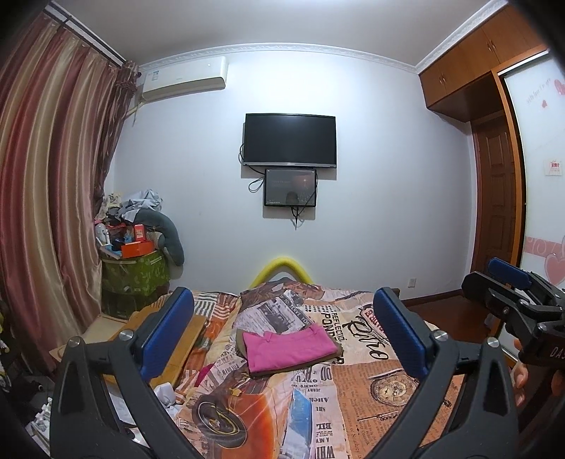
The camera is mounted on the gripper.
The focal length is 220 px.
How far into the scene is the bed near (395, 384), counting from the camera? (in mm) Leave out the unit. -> 400
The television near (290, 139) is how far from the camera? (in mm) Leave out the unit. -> 1612
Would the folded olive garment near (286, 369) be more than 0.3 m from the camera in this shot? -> yes
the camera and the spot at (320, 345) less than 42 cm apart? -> no
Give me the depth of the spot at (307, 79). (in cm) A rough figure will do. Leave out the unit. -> 162
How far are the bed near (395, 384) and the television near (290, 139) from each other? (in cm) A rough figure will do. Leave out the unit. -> 166
